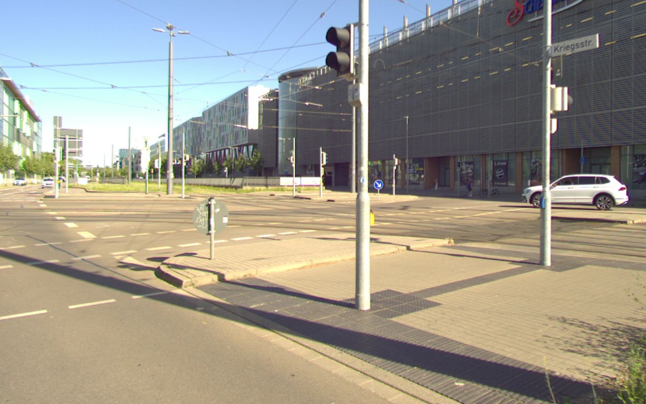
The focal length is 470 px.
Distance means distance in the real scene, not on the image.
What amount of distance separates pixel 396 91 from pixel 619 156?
127 feet

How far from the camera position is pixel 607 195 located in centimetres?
2113

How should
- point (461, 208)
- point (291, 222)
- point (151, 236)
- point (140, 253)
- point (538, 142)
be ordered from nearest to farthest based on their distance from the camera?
point (140, 253), point (151, 236), point (291, 222), point (461, 208), point (538, 142)

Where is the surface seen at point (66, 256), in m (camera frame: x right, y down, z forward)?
(-4.91, 1.01, 9.33)

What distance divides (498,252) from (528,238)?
315 cm

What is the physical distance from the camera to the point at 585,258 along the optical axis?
7.85 m

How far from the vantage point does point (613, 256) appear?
8.41 metres

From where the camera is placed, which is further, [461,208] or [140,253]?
[461,208]

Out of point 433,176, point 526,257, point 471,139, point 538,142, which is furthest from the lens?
point 433,176

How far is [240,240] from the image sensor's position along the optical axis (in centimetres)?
1121

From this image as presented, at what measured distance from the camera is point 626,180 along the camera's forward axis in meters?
20.8

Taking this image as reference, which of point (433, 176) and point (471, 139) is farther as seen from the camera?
point (433, 176)

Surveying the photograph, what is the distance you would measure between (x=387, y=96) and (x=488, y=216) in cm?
5578

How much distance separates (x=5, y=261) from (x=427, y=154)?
59.4 metres

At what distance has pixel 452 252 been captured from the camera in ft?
28.3

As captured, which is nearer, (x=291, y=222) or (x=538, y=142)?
(x=291, y=222)

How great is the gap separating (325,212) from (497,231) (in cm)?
974

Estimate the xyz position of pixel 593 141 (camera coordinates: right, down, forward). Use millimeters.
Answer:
(24913, -5363, 42008)

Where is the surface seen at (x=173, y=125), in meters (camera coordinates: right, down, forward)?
(-11.52, -5.77, 36.45)

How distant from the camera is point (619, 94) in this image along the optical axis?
40079mm

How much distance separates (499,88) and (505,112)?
320 cm

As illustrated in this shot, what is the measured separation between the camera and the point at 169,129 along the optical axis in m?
36.3

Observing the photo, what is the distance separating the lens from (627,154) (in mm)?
39808
